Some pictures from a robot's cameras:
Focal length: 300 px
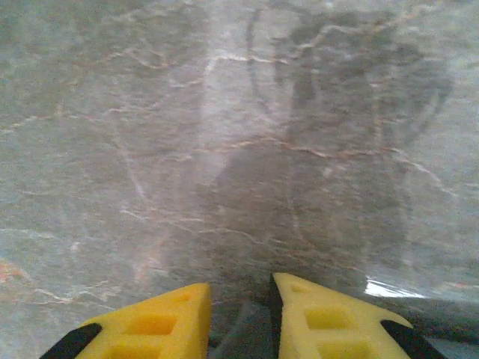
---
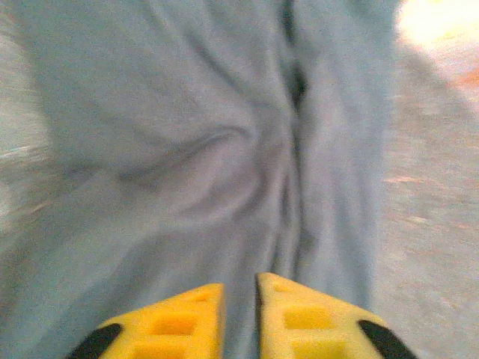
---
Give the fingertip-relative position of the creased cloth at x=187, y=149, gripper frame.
2.8 cm left, 1.9 cm up, 7.6 cm forward

